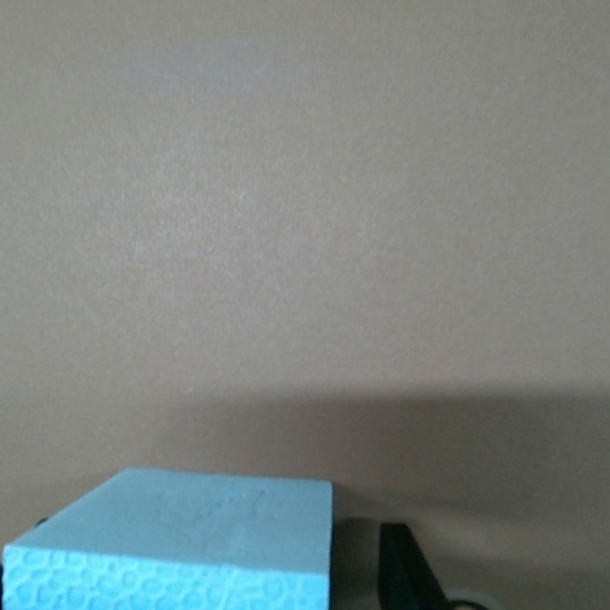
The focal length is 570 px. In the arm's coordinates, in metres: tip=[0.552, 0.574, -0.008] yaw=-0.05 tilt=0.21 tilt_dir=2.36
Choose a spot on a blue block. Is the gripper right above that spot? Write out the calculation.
Blue block: pixel (183, 571)
Going straight down, the gripper lands at: (229, 537)
Error right in the picture ≈ 0.006 m, ignoring height (the point only appears left of the landing spot because of the viewpoint)
Error up in the picture ≈ 0.015 m, ignoring height (the point only appears below the landing spot because of the viewpoint)
Picture right, in the arm's axes = (cos(yaw), sin(yaw)) = (cos(-0.05), sin(-0.05)) = (0.999, -0.050)
Picture up, in the arm's axes = (-sin(yaw), cos(yaw)) = (0.050, 0.999)
Move = error right × picture right + error up × picture up = 0.006 × (0.999, -0.050) + 0.015 × (0.050, 0.999) = (0.007, 0.015) m
Target = tip + move = (0.552, 0.574) + (0.007, 0.015) = (0.559, 0.589) m
Distance to move = √(0.007² + 0.015²) = 0.017 m
Lined up (within 0.02 m)? 0.017 < 0.02, so yes
